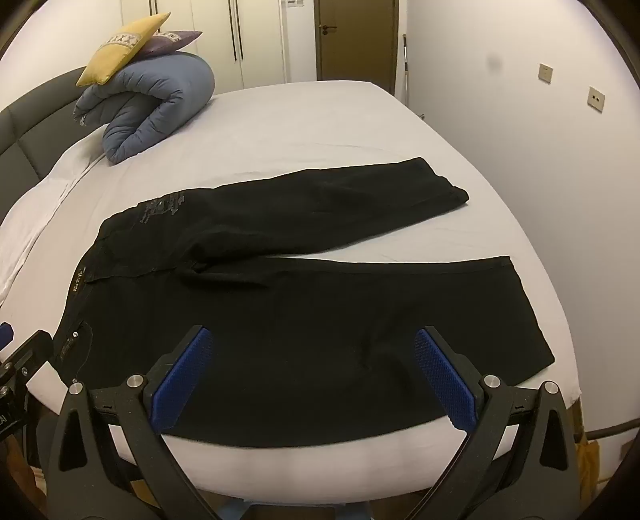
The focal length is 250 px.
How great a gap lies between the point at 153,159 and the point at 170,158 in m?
0.11

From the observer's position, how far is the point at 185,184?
708mm

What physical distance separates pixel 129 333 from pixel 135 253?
21.9 centimetres

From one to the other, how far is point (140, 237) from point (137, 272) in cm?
11.9

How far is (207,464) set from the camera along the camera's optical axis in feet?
0.90

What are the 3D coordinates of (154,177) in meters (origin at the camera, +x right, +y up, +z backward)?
(-0.615, 0.325, -0.737)

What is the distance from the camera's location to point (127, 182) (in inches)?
28.54

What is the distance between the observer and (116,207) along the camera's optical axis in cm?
63.1

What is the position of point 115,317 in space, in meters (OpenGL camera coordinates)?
(-0.435, -0.114, -0.391)

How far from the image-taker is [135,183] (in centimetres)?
71.6

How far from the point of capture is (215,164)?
2.561 feet

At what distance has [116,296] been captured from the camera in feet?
1.39

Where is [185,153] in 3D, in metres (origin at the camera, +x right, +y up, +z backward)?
(-0.550, 0.461, -0.846)

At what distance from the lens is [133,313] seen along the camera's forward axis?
1.340 feet

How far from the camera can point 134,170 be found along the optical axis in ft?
2.56
